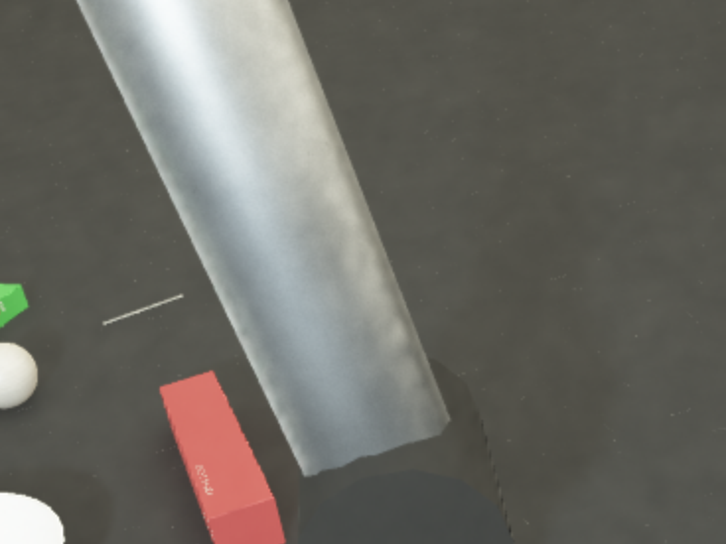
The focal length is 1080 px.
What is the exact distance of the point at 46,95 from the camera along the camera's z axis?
1981 millimetres

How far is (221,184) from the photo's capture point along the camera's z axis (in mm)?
382

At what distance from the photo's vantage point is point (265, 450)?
0.800 m

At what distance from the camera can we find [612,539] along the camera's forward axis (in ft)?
2.130

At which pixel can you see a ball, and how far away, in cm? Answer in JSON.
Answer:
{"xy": [2, 375], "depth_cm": 89.4}

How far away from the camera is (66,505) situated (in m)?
0.777

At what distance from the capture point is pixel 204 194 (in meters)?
0.387

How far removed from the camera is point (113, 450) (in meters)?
0.835
